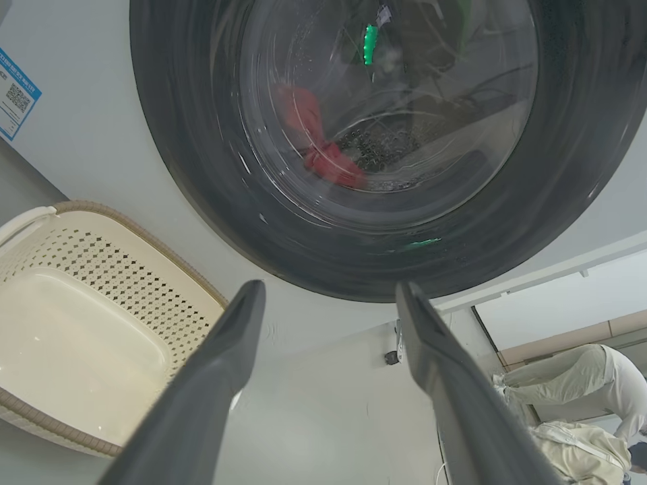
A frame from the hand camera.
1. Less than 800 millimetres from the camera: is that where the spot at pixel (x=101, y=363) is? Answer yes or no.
Yes
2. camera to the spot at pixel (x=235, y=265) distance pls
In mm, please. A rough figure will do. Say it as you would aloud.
Four hundred seventy-six millimetres
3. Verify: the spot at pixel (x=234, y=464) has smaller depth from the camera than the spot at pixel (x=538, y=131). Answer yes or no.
No
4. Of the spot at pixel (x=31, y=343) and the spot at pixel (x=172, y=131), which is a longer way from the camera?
The spot at pixel (x=31, y=343)
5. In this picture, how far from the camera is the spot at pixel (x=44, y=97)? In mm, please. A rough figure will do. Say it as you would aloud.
Three hundred forty-eight millimetres
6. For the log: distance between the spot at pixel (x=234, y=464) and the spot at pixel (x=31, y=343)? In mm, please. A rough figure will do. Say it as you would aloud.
Three hundred fifty-seven millimetres
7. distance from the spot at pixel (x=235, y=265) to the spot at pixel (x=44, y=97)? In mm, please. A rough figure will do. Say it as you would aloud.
Two hundred eighty-four millimetres
